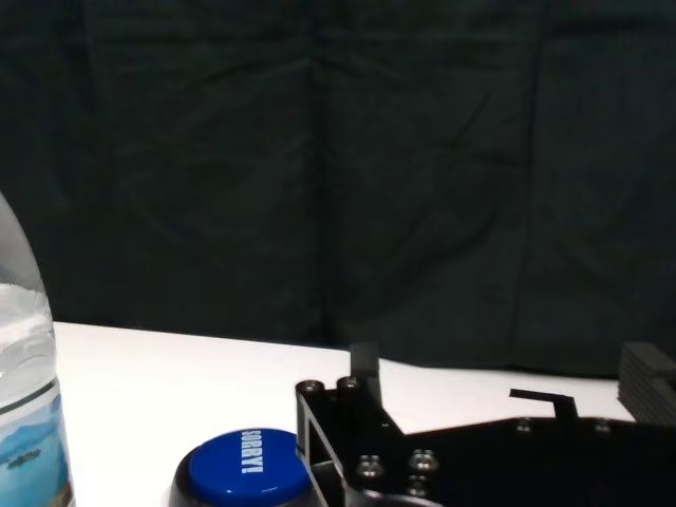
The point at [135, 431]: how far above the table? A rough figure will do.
about 0 millimetres
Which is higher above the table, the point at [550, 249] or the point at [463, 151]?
the point at [463, 151]
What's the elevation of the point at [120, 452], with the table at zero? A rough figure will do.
about 0 millimetres
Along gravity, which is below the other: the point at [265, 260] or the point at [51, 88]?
the point at [265, 260]
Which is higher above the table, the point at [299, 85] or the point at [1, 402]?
the point at [299, 85]
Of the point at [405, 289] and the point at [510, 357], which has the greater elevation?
the point at [405, 289]
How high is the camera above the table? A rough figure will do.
about 215 millimetres
